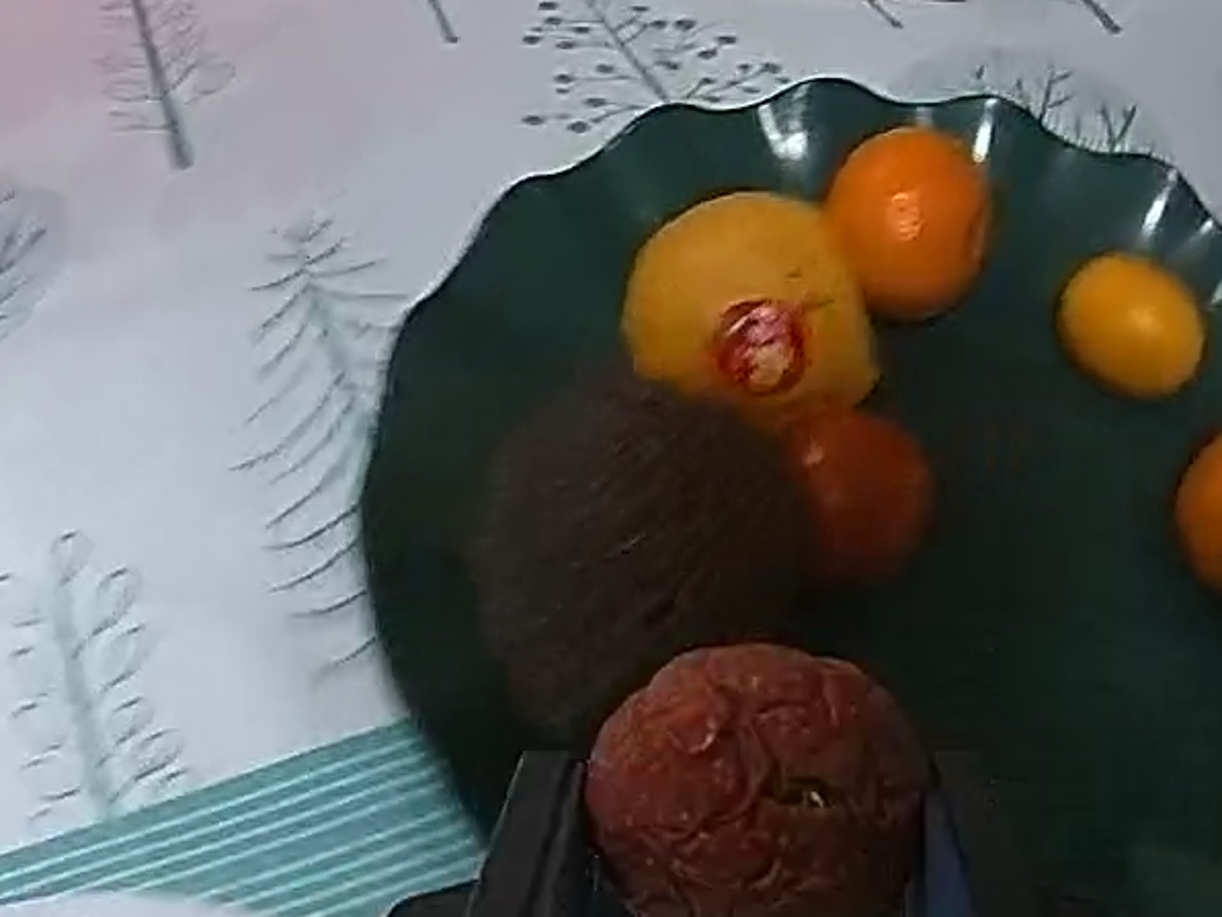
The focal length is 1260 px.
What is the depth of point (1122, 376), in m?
0.29
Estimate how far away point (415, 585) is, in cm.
23.5
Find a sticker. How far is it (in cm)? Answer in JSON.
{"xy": [747, 314], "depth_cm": 24.4}
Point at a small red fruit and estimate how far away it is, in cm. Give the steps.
Position in the image: (858, 493)
Endpoints: (841, 410), (890, 573)
Size in the image = √((890 - 841)² + (573 - 410)²) = 170 px
Physical size ≈ 3.3 cm
Distance from the camera = focal length × physical size / size in the image = 1260 × 3.3 / 170 = 24.5 cm
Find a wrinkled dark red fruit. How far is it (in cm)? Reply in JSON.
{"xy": [757, 831], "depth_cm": 10.2}
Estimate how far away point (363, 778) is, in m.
0.24
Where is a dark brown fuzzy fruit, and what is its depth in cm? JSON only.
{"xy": [636, 554], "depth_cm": 20.6}
